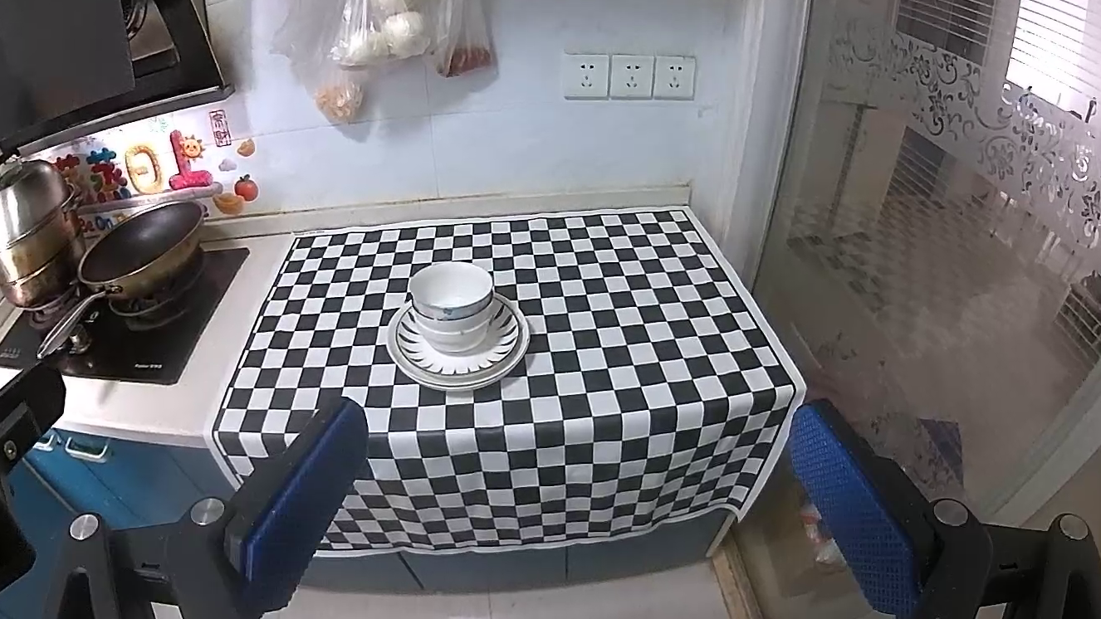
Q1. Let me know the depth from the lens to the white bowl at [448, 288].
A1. ~29.4 in

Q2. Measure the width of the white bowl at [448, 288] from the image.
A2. ~4.8 in

